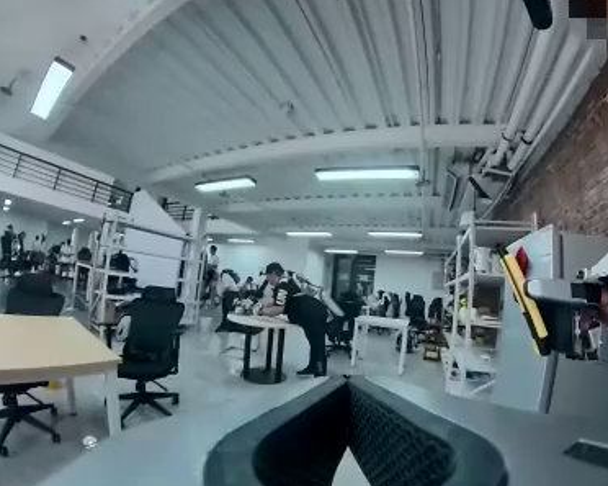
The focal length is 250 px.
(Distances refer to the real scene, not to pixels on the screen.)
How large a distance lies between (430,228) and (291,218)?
3.196m

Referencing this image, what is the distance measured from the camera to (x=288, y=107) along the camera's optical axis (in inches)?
93.21

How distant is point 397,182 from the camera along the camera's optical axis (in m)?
3.739

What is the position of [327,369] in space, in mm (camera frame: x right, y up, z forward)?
(324, -1913, 3520)

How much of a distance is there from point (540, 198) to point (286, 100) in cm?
263.5

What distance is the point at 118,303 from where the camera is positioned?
4278 millimetres

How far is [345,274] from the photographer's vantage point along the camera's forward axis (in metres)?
6.433

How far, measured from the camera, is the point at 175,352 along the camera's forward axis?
2.023 metres

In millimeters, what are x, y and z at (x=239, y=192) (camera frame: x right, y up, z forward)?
(-1357, 1061, 5219)

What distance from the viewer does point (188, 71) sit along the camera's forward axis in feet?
6.551

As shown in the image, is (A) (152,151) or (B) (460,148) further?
(A) (152,151)

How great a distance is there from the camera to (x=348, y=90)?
80.85 inches

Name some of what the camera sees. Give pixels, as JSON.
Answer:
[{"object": "wall", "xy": [582, 149]}]

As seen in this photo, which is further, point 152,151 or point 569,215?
point 152,151

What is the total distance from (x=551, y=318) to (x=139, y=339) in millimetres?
2751

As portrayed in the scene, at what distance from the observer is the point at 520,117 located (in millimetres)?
1283

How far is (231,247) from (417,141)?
5.579 metres
